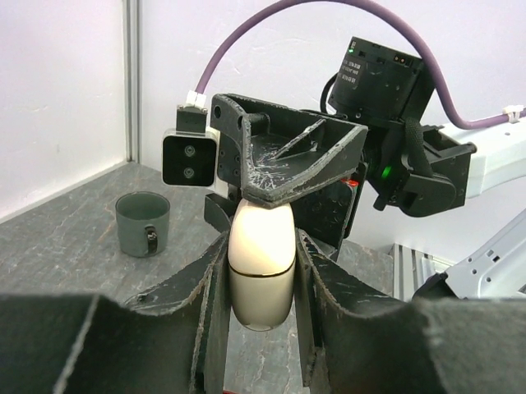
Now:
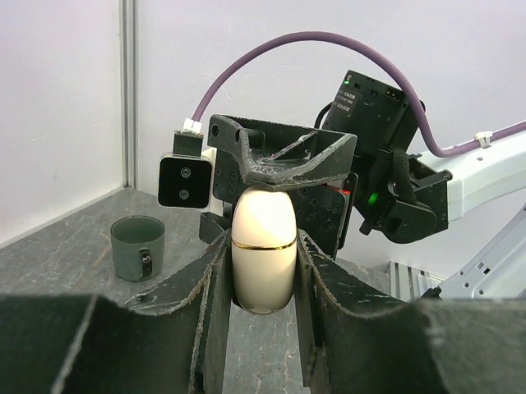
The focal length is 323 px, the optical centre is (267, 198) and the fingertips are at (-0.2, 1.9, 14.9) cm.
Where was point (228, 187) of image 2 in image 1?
[232, 169]
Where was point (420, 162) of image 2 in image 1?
[441, 134]
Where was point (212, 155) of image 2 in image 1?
[216, 134]
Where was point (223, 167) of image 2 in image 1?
[228, 149]
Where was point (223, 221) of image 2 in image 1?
[227, 203]
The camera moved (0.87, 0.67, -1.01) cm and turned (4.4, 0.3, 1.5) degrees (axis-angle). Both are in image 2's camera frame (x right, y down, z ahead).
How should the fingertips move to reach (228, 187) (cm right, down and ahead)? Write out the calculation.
Match in image 1: (232, 169)
Lens distortion: small
Without the rotation = (232, 169) rotated by (-4.4, -0.3, -1.5) degrees = (230, 195)
Shift in y = 195 - 187 = 8 px, too small to triangulate
Depth ≈ 23.3 cm
Right of the camera = (x - centre x) × depth / focal length = (228 - 267) × 23.3 / 323 = -2.8 cm
Down from the camera = (y - centre y) × depth / focal length = (187 - 198) × 23.3 / 323 = -0.8 cm
From the fingertips = (right, down, depth) - fingertips = (-2.8, -0.8, 23.3) - (-0.2, 1.9, 14.9) = (-2.6, -2.7, 8.4) cm
Between the fingers? no
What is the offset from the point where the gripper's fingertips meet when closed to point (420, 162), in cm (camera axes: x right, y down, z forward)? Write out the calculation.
Match in image 1: (441, 134)
Lens distortion: small
Without the rotation = (441, 134) rotated by (-4.4, -0.3, -1.5) degrees = (435, 155)
Shift in x = 435 - 420 = 15 px
Pixels from centre = 435 - 267 = 168 px
Depth = (focal length × move right - pixels from centre × move ahead) / shift = (323 × 0.87 - 168 × (-1.01)) / 15 = (281.01 - (-169.68)) / 15 = 450.69 / 15 = 30.0 cm
Right of the camera = (x - centre x) × depth / focal length = (420 - 267) × 30.0 / 323 = 14.2 cm
Down from the camera = (y - centre y) × depth / focal length = (162 - 198) × 30.0 / 323 = -3.3 cm
From the fingertips = (right, down, depth) - fingertips = (14.2, -3.3, 30.0) - (-0.2, 1.9, 14.9) = (14.4, -5.2, 15.1) cm
Between the fingers? no
